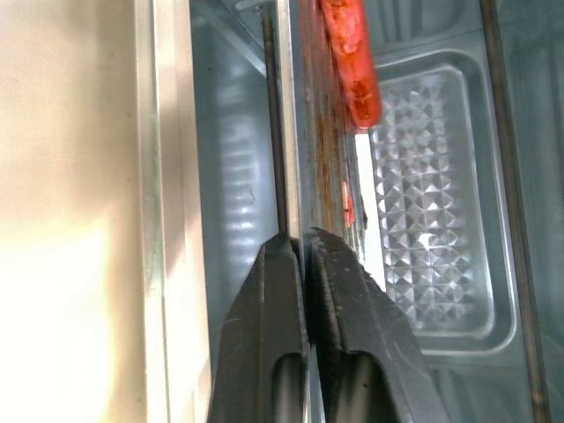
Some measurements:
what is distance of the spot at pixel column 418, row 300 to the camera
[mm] about 294 mm
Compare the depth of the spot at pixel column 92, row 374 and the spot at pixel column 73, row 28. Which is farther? the spot at pixel column 73, row 28
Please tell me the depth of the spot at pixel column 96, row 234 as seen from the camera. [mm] about 153 mm
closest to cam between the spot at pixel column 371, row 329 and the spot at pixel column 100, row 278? the spot at pixel column 371, row 329
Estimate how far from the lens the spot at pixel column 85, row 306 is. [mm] about 144 mm
